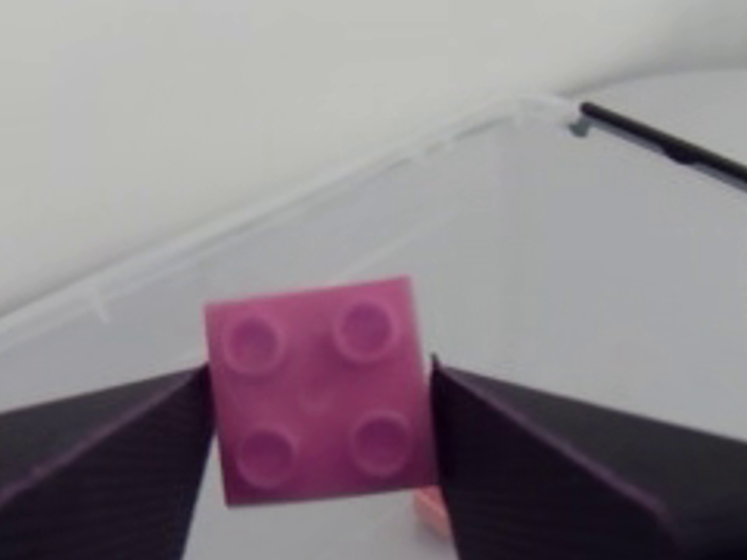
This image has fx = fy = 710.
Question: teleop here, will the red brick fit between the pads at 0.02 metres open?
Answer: no

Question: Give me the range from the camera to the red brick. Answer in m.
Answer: 0.099

